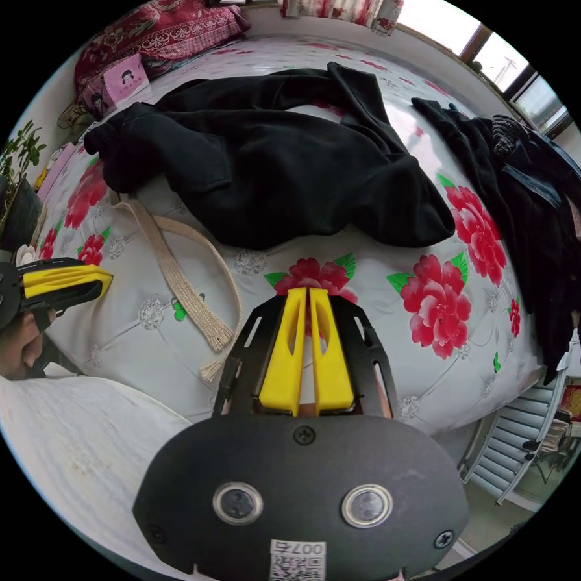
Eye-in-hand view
Tell me the distance from the camera to point column 430, row 163. (in cm) Point column 430, row 163 sits about 25 centimeters away.
Tell me the distance from the camera to the beige woven strap located at column 180, row 282. (in cm) The beige woven strap located at column 180, row 282 sits about 18 centimeters away.
Tell me the distance from the camera to the bed located at column 430, row 379. (in cm) The bed located at column 430, row 379 sits about 17 centimeters away.
Tell me the distance from the camera to point column 315, row 144. (in cm) Point column 315, row 144 sits about 17 centimeters away.
